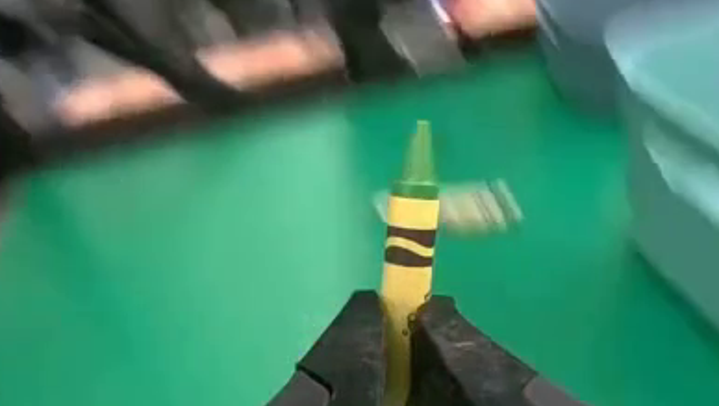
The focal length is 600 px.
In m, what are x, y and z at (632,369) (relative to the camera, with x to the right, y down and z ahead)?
(0.133, 0.081, 0.291)

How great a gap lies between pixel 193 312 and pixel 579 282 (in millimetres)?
236

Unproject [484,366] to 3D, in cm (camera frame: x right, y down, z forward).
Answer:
(1.6, 2.1, 7.7)

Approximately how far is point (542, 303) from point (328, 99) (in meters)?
0.327

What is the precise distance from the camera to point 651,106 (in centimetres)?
26.8

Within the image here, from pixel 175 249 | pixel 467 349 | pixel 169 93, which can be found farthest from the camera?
pixel 169 93

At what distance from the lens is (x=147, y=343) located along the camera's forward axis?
368 millimetres

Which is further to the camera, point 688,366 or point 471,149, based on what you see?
point 471,149

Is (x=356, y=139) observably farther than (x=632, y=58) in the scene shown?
Yes

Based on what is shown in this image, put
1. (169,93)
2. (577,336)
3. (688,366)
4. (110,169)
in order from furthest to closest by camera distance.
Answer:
(169,93), (110,169), (577,336), (688,366)

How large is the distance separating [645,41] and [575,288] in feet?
0.449

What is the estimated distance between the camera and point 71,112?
2.055 feet

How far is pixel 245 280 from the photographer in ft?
1.310

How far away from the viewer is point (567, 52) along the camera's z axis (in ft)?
1.517

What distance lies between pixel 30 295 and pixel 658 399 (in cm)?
40.7

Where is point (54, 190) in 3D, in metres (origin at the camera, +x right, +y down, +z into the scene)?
(-0.282, -0.012, 0.554)

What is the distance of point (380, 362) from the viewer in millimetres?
78

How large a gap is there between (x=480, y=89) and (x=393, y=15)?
10.8 centimetres

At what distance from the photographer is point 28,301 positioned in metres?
0.426

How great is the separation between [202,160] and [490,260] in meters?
0.291

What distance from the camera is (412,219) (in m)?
0.100

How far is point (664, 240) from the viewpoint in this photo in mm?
307
